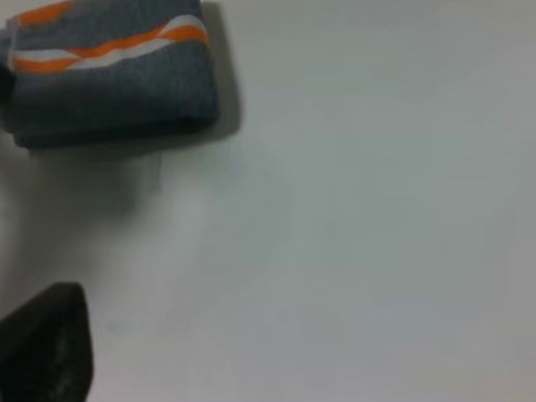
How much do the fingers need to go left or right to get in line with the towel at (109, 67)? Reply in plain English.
15.9 cm to the left to line up with the towel.
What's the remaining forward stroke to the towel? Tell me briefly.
Approx. 39.3 cm.
